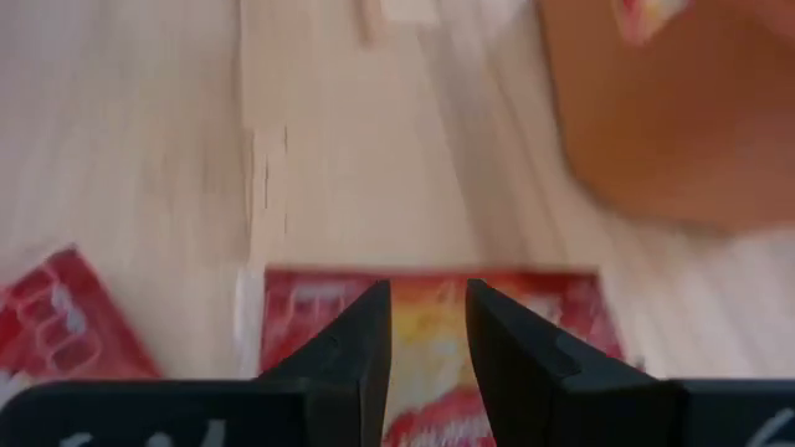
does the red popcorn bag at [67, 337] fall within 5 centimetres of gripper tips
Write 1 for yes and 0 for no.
0

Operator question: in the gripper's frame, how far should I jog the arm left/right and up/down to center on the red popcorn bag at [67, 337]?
12.1 centimetres to the left, 2.6 centimetres down

